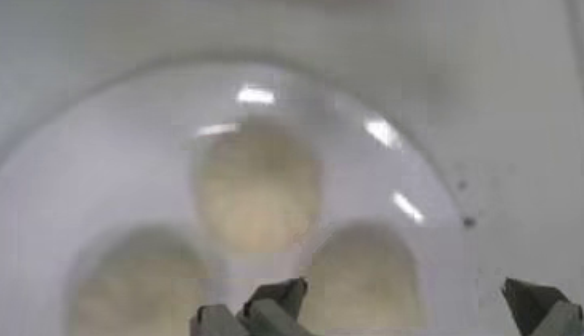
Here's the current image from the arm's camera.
how far away is the surface at 159,172 from the camera in this shot
33.8 centimeters
Could you figure out which of the surface at 183,271 and the surface at 580,296 is farther away?
the surface at 580,296
The surface at 248,50 — depth?
38.5 centimeters
The surface at 218,285: less than 50 centimeters from camera? Reply YES or NO.
YES
Can you tell how far the surface at 136,170 is from the camera?
33.4 centimeters
Give the depth of the surface at 506,253 relative to the camera.
39.0 centimeters
Any idea how far the surface at 506,253 is from the surface at 248,50?
24.6 centimeters
